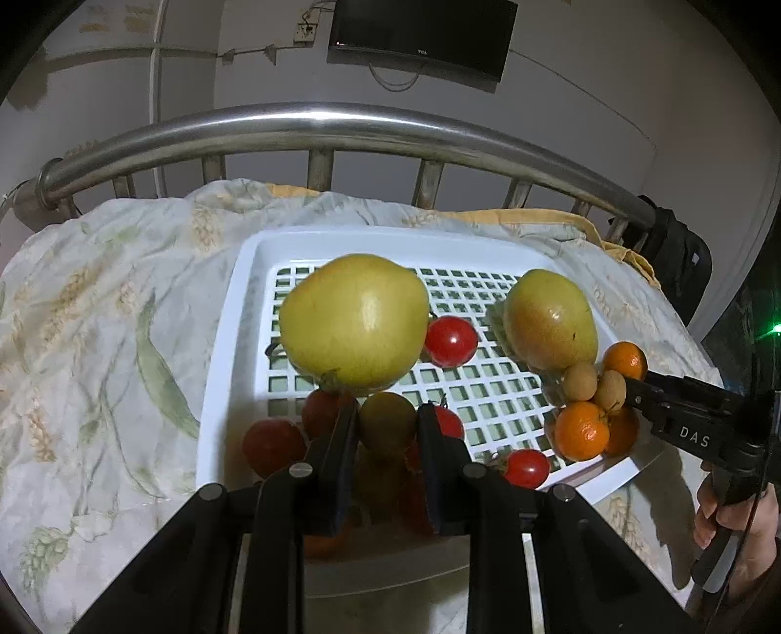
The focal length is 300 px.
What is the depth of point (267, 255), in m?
0.228
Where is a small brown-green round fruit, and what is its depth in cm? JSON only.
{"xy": [386, 423], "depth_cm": 10.6}
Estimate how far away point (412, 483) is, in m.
0.115
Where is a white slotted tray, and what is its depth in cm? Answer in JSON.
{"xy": [229, 312], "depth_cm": 16.4}
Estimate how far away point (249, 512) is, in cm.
6.3
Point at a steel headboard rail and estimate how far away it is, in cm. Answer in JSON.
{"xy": [318, 122], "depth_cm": 26.0}
